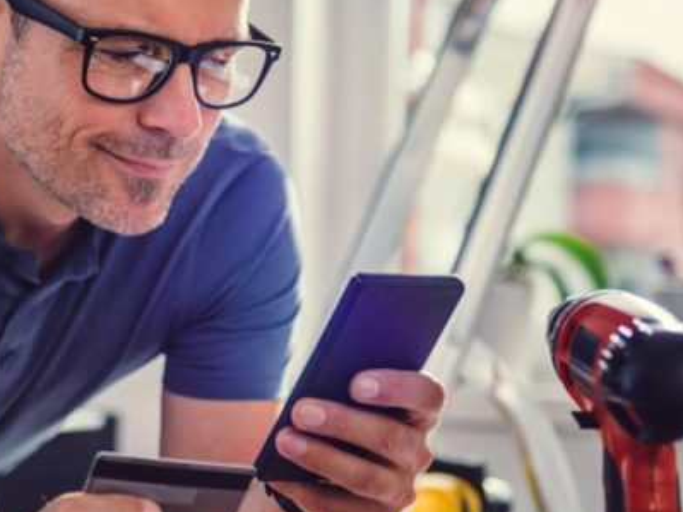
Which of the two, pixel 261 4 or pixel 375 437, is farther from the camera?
pixel 261 4

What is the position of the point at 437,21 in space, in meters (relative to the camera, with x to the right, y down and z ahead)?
(0.19, -0.46, 2.87)

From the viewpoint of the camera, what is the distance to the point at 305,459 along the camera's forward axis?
39.5 inches

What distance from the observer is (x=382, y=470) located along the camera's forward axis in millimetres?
1059

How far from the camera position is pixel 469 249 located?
4.33 feet

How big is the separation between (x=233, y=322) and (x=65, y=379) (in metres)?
0.18

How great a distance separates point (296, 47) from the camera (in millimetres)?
2504

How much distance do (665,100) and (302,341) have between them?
85cm

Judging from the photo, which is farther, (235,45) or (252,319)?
(252,319)

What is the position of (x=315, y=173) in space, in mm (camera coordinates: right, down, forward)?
(-48, -152, 2678)

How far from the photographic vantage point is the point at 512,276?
2.43m

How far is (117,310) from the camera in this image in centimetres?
140

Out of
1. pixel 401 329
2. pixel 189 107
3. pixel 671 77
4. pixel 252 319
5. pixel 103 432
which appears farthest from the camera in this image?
pixel 671 77

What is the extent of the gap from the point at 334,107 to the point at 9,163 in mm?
1562

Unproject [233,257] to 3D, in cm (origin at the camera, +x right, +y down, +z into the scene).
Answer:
(-11, 0, 143)

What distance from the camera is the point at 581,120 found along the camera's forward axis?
111 inches

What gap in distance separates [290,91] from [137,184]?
1305 millimetres

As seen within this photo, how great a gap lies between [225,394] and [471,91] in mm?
1518

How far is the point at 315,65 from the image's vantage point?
2.65m

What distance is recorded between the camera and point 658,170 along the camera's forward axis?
2.75 m

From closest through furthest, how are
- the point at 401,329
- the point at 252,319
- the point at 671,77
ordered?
1. the point at 401,329
2. the point at 252,319
3. the point at 671,77

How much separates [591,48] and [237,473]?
1987mm

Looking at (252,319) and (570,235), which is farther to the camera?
(570,235)
